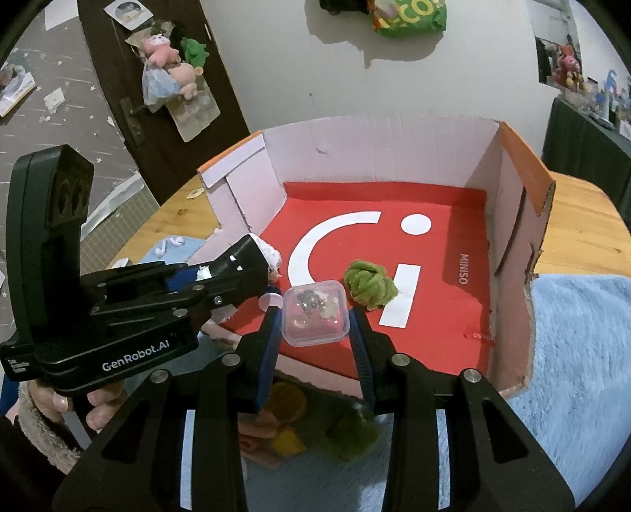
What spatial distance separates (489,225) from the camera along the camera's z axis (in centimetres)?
20.1

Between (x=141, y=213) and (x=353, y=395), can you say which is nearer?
(x=353, y=395)

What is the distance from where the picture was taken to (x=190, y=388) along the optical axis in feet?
0.211

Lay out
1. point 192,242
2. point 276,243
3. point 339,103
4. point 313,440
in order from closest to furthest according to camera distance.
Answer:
1. point 313,440
2. point 276,243
3. point 192,242
4. point 339,103

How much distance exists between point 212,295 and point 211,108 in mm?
1477

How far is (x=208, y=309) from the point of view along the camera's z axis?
4.70 inches

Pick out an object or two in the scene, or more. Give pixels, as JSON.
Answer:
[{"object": "small clear plastic case", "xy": [315, 312]}]

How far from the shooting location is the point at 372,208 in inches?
10.85

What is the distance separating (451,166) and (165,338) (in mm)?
267

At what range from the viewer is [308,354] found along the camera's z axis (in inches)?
6.56

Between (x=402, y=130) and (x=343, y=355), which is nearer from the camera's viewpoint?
(x=343, y=355)

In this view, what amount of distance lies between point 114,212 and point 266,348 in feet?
3.668

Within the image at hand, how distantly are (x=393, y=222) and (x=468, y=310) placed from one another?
0.128m

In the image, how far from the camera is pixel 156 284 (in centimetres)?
14.3

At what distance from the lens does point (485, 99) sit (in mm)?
753

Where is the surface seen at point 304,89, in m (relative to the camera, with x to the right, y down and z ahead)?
(-0.053, -0.904, 1.140)

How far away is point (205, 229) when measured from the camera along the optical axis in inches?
14.50

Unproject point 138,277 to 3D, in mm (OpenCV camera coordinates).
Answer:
(-118, 18, 133)
